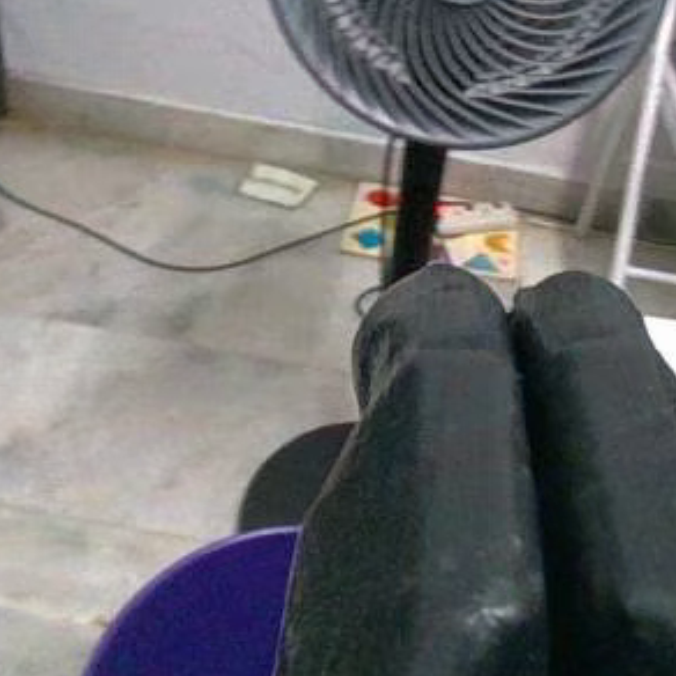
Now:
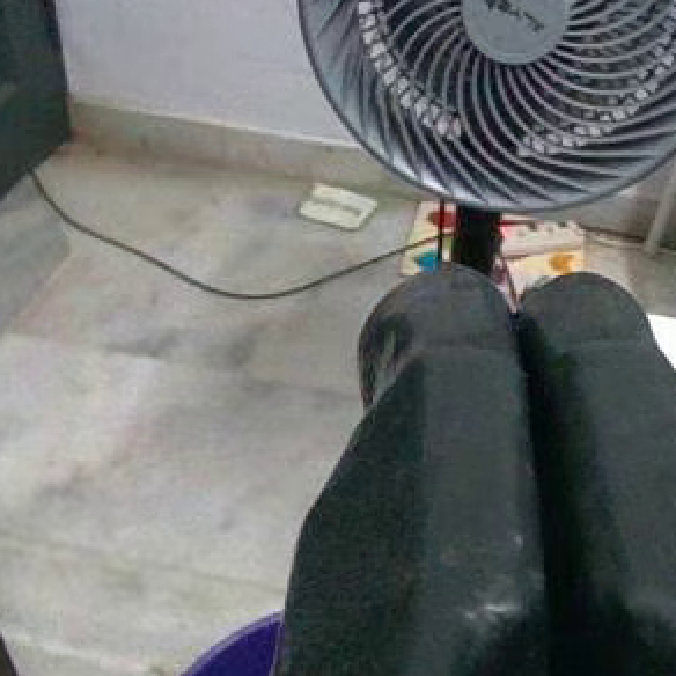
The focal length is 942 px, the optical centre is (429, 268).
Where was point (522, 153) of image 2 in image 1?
[469, 93]
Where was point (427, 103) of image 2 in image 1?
[379, 45]
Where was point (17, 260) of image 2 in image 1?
out of view
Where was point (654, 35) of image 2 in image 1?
out of view
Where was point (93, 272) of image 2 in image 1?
[31, 243]
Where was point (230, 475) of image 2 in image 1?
[172, 437]
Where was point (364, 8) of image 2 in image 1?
out of view
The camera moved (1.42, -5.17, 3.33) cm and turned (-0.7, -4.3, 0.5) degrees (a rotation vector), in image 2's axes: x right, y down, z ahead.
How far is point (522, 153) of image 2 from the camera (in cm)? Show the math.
Same point in image 1: (469, 93)
Lens distortion: small
Corrected for the turn = (469, 93) rotated by (0.7, 4.3, -0.5) degrees = (539, 79)
Parallax in y = 79 - 153 = -74 px
Pixels from centre = 79 - 268 = -189 px
Depth = (focal length * move down - pixels from centre * move ahead) / parallax = (942 * (-5.17) - (-189) * 3.33) / (-74) = (-4870.14 - (-629.37)) / (-74) = -4240.77 / (-74) = 57.3 cm
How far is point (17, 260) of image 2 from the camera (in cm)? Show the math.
Same point in image 1: out of view, so can't triangulate
Depth by eye ≈ 130.6 cm
